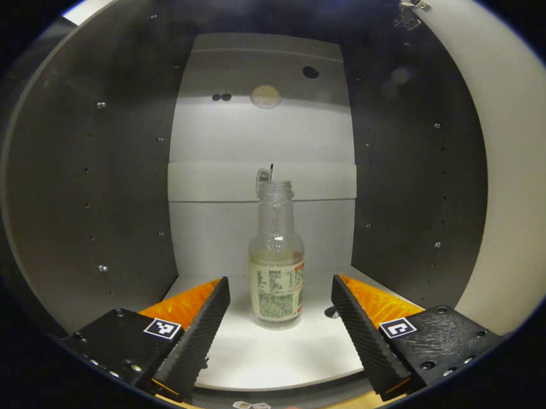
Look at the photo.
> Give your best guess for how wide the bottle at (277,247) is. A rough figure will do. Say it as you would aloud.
Six centimetres.
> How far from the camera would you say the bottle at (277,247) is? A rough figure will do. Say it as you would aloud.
Twenty centimetres.
